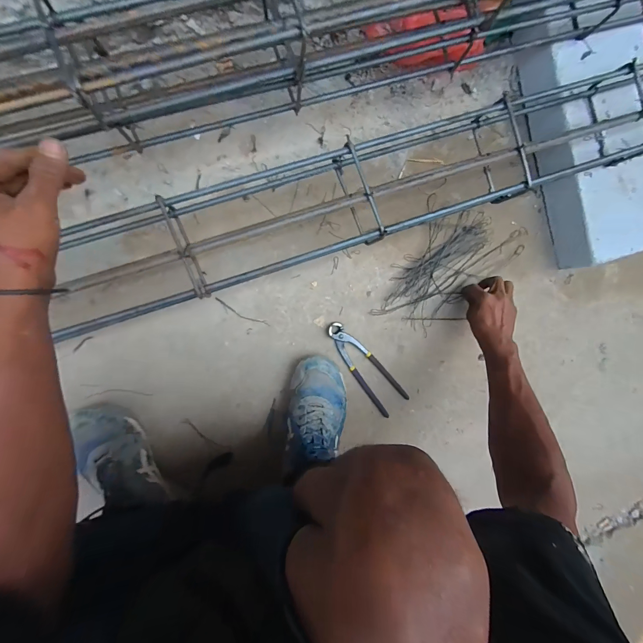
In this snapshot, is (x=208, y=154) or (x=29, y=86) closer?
(x=29, y=86)

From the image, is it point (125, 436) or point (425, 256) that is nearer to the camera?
point (125, 436)

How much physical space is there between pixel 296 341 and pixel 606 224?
617 millimetres

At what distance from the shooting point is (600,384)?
0.670m

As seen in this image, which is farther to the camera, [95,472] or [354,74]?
[354,74]

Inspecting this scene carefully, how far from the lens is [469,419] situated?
2.089ft

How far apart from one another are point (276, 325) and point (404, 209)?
0.336 metres

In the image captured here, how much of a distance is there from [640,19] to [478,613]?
35.70 inches

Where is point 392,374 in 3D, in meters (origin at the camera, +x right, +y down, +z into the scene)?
(0.143, 0.106, 0.611)

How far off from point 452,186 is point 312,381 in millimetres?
467

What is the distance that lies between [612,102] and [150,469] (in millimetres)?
1025

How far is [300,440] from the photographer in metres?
0.504

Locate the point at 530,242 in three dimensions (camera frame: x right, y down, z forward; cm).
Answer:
(43.0, -16.3, 62.3)

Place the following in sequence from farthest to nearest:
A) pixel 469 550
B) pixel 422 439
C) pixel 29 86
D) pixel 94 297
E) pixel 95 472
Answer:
pixel 422 439 > pixel 94 297 > pixel 95 472 > pixel 29 86 > pixel 469 550

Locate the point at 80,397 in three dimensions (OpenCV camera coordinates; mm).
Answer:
(-416, 131, 524)

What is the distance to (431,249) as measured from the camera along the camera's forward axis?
583 millimetres

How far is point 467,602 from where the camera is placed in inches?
6.10

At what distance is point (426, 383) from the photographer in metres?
0.619

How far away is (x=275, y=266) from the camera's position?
1.411ft

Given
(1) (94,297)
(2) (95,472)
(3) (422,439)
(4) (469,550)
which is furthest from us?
(3) (422,439)

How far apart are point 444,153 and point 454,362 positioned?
41.3 centimetres

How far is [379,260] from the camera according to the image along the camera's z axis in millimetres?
587

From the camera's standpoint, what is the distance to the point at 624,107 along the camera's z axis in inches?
20.99
